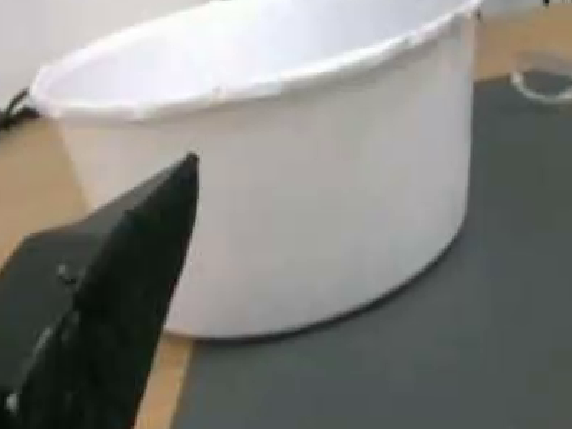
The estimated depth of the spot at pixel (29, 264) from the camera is 3.9 in.
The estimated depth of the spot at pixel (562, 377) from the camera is 9.7 in.
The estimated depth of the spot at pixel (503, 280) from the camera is 12.2 in.
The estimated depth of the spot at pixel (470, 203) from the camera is 15.0 in.
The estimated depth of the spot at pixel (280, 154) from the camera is 10.9 in.
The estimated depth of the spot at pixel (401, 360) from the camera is 11.0 in.
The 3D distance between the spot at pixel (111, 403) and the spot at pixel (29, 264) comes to 0.7 in.
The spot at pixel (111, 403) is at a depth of 4.1 in.
